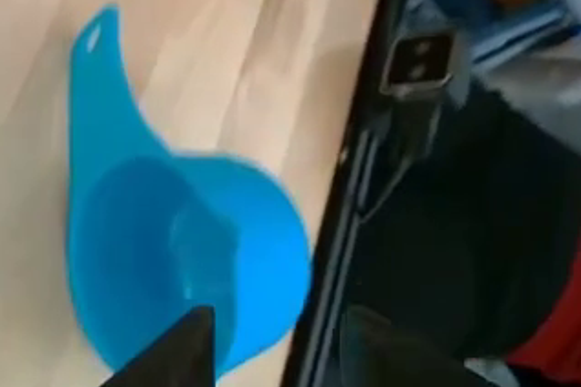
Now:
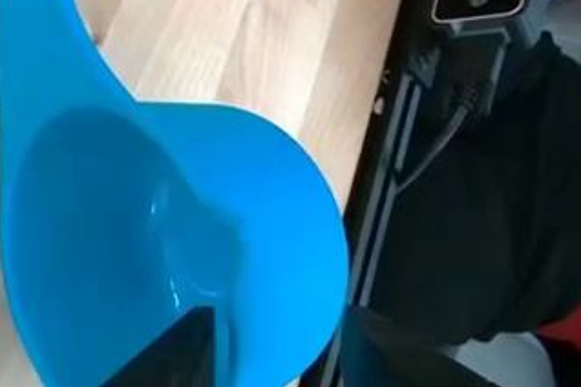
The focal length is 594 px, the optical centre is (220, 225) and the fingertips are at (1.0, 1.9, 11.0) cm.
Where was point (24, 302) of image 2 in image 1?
[85, 296]
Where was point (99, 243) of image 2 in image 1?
[136, 252]
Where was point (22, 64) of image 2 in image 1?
[87, 128]
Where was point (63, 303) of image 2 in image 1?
[111, 295]
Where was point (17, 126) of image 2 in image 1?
[85, 172]
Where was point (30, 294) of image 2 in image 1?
[89, 291]
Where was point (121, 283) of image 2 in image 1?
[151, 280]
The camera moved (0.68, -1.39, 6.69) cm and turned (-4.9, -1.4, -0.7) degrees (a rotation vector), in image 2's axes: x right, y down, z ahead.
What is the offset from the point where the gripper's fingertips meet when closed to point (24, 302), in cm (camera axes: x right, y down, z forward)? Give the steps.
In image 1: (85, 296)
Lens distortion: small
Corrected for the turn = (85, 296) rotated by (4.9, 1.4, 0.7) degrees = (100, 243)
Shift in x = 100 − 24 = 76 px
Pixels from centre = 100 − 220 = -120 px
Depth = (focal length × move right − pixels from centre × move ahead) ÷ shift = (594 × 0.68 − (-120) × 6.69) ÷ 76 = (403.92 − (-802.8)) ÷ 76 = 1206.72 ÷ 76 = 15.9 cm
Right of the camera = (x − centre x) × depth ÷ focal length = (24 − 220) × 15.9 ÷ 594 = -5.2 cm
Down from the camera = (y − centre y) × depth ÷ focal length = (302 − 225) × 15.9 ÷ 594 = 2.1 cm
Offset = (right, down, depth) − fingertips = (-5.2, 2.1, 15.9) − (1.0, 1.9, 11.0) = (-6.2, 0.2, 4.9) cm
Between the fingers? no
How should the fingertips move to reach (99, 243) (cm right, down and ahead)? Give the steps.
In image 1: (136, 252)
Lens distortion: small
Corrected for the turn = (136, 252) rotated by (4.9, 1.4, 0.7) degrees = (151, 200)
Shift in x = 151 − 99 = 52 px
Pixels from centre = 151 − 220 = -69 px
Depth = (focal length × move right − pixels from centre × move ahead) ÷ shift = (594 × 0.68 − (-69) × 6.69) ÷ 52 = (403.92 − (-461.61)) ÷ 52 = 865.53 ÷ 52 = 16.6 cm
Right of the camera = (x − centre x) × depth ÷ focal length = (99 − 220) × 16.6 ÷ 594 = -3.4 cm
Down from the camera = (y − centre y) × depth ÷ focal length = (243 − 225) × 16.6 ÷ 594 = 0.5 cm
Offset = (right, down, depth) − fingertips = (-3.4, 0.5, 16.6) − (1.0, 1.9, 11.0) = (-4.4, -1.4, 5.6) cm
Between the fingers? no
